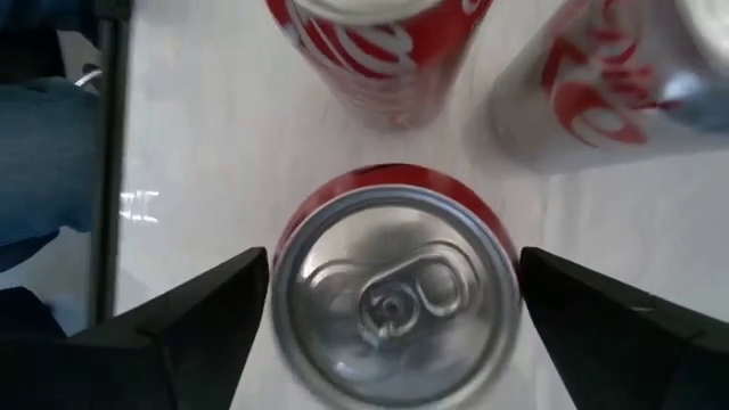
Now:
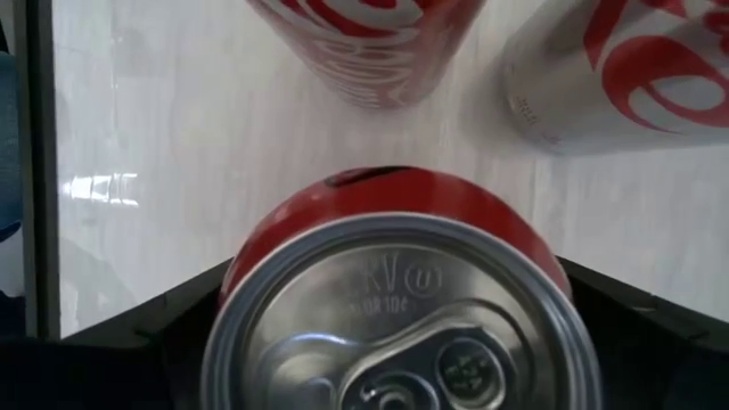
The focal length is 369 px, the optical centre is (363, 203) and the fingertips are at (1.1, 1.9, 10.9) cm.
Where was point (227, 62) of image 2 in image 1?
[266, 92]
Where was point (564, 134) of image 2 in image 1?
[538, 153]
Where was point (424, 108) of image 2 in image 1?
[428, 131]
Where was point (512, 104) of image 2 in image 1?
[499, 128]
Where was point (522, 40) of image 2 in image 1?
[506, 78]
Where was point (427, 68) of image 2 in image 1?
[427, 100]
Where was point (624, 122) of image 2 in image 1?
[574, 141]
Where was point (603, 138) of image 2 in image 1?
[564, 155]
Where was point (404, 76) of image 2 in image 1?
[409, 106]
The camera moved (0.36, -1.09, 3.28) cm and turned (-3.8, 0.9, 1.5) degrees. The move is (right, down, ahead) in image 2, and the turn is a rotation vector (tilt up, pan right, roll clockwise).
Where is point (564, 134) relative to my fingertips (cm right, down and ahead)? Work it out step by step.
Same point in image 1: (538, 153)
Lens distortion: small
Corrected for the turn = (538, 153) rotated by (3.8, -0.9, -1.5) degrees = (531, 124)
Shift in x = 531 − 564 = -33 px
Pixels from centre = 531 − 363 = 168 px
Depth = (focal length × move right − pixels from centre × move ahead) ÷ shift = (369 × 0.36 − 168 × 3.28) ÷ (-33) = (132.84 − 551.04) ÷ (-33) = -418.2 ÷ (-33) = 12.7 cm
Right of the camera = (x − centre x) × depth ÷ focal length = (564 − 363) × 12.7 ÷ 369 = 6.9 cm
Down from the camera = (y − centre y) × depth ÷ focal length = (134 − 203) × 12.7 ÷ 369 = -2.4 cm
From the fingertips = (right, down, depth) − fingertips = (6.9, -2.4, 12.7) − (1.1, 1.9, 10.9) = (5.8, -4.3, 1.8) cm
Between the fingers? no
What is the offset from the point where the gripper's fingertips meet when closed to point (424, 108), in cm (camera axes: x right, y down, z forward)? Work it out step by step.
Same point in image 1: (428, 131)
Lens distortion: small
Corrected for the turn = (428, 131) rotated by (3.8, -0.9, -1.5) degrees = (421, 104)
Shift in y = 104 − 108 = -4 px, too small to triangulate
Depth ≈ 16.4 cm
Right of the camera = (x − centre x) × depth ÷ focal length = (424 − 363) × 16.4 ÷ 369 = 2.7 cm
Down from the camera = (y − centre y) × depth ÷ focal length = (108 − 203) × 16.4 ÷ 369 = -4.2 cm
From the fingertips = (right, down, depth) − fingertips = (2.7, -4.2, 16.4) − (1.1, 1.9, 10.9) = (1.6, -6.1, 5.5) cm
Between the fingers? no
